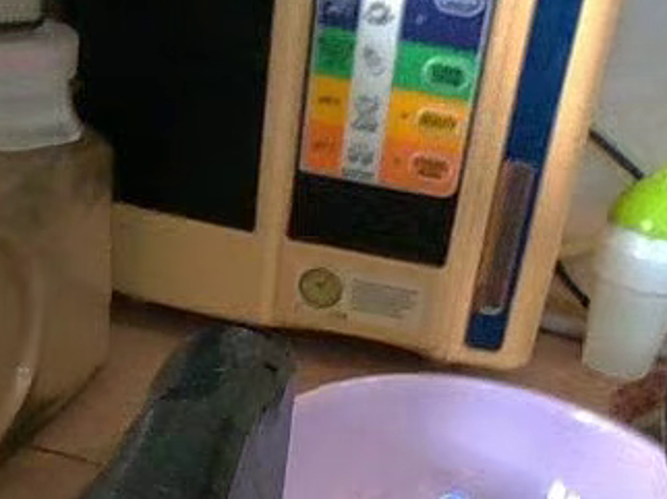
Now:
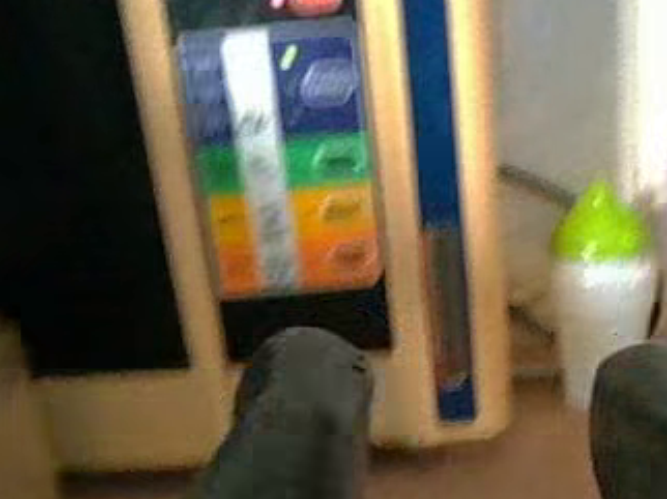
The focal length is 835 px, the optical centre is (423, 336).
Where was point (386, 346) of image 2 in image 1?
[438, 260]
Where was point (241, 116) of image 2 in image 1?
[368, 7]
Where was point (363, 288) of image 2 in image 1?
[435, 198]
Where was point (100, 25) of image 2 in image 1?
out of view
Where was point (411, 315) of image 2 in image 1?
[469, 237]
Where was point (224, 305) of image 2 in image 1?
[302, 178]
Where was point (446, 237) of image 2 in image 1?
[524, 175]
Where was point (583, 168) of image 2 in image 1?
[661, 147]
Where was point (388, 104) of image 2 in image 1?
[509, 34]
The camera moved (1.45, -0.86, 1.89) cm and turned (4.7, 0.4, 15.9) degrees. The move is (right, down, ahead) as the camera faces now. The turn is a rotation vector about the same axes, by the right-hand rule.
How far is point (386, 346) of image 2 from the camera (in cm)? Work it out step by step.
Match in image 1: (438, 260)
Lens distortion: small
With the camera's turn undone = (438, 260) rotated by (-4.7, -0.4, -15.9) degrees = (420, 327)
Shift in x = 420 - 386 = 34 px
Pixels from centre = 420 - 423 = -3 px
Depth = (focal length × move right - pixels from centre × move ahead) / shift = (835 × 1.45 - (-3) × 1.89) / 34 = (1210.75 - (-5.67)) / 34 = 1216.42 / 34 = 35.8 cm
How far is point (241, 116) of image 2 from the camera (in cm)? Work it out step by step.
Match in image 1: (368, 7)
Lens distortion: small
With the camera's turn undone = (368, 7) rotated by (-4.7, -0.4, -15.9) degrees = (287, 110)
Shift in x = 287 - 241 = 46 px
Pixels from centre = 287 - 423 = -136 px
Depth = (focal length × move right - pixels from centre × move ahead) / shift = (835 × 1.45 - (-136) × 1.89) / 46 = (1210.75 - (-257.04)) / 46 = 1467.79 / 46 = 31.9 cm
